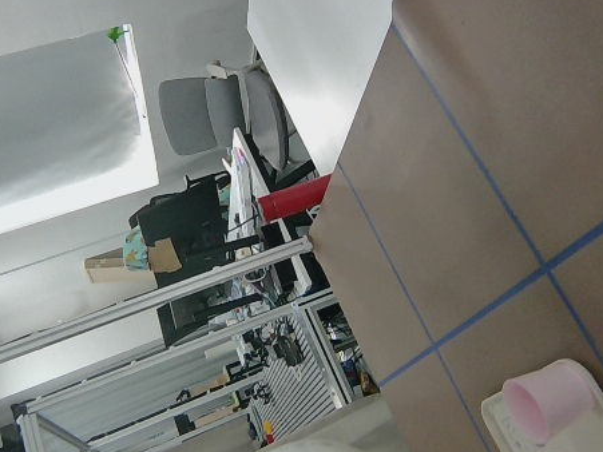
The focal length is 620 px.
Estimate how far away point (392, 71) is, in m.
0.936
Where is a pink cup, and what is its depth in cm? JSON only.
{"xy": [550, 397], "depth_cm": 69.5}
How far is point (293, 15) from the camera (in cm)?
149.9
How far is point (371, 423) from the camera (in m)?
1.912
